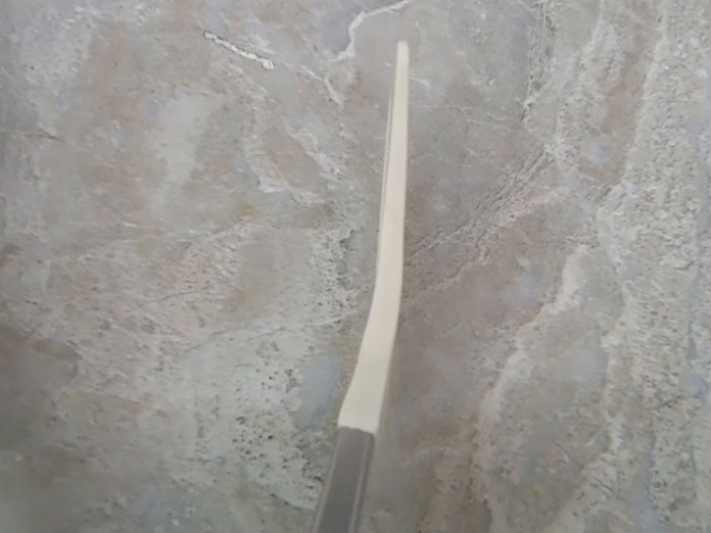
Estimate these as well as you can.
estimated depth of the spot at pixel [141, 232] = 0.200 m.
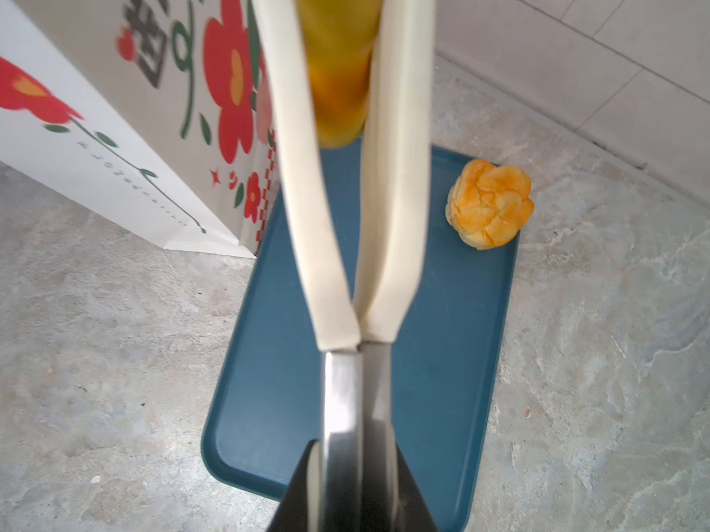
estimated depth of the spot at pixel [458, 213] = 0.310 m.
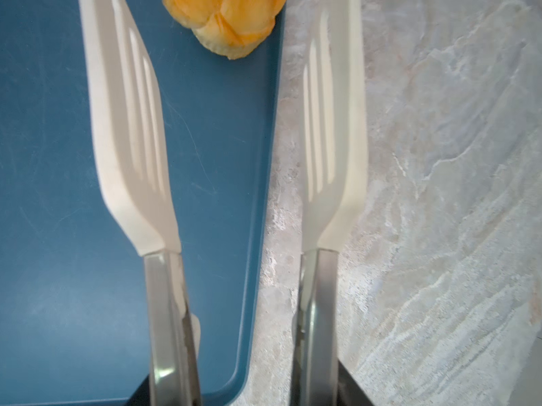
estimated depth of the spot at pixel [26, 62] = 0.143 m.
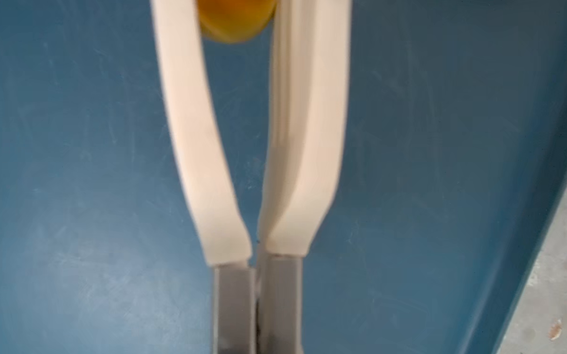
estimated depth of the spot at pixel [473, 13] = 0.143 m.
